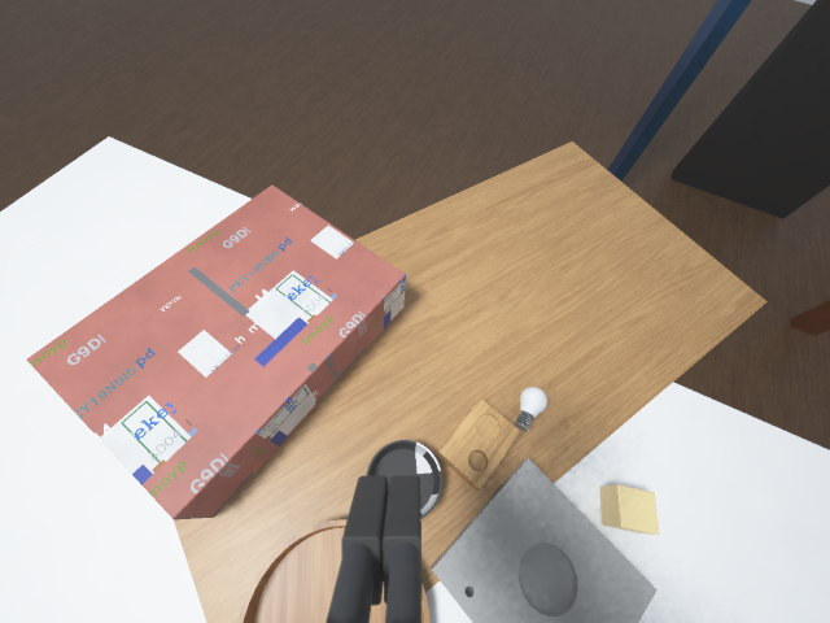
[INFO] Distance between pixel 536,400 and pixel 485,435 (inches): 2.2
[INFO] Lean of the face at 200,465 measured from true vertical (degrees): 90
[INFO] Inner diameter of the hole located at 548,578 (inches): 1.8
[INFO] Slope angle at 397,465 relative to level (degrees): 0
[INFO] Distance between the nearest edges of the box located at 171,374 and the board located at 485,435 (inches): 4.5
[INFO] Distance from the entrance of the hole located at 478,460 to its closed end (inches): 0.3
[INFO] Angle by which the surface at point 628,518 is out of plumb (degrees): 89
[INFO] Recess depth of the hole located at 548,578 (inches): 0.3
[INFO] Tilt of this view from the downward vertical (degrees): 28
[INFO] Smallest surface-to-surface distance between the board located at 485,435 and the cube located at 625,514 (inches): 3.3
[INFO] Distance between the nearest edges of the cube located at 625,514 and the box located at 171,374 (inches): 9.7
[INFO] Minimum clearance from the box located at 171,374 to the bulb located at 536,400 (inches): 5.8
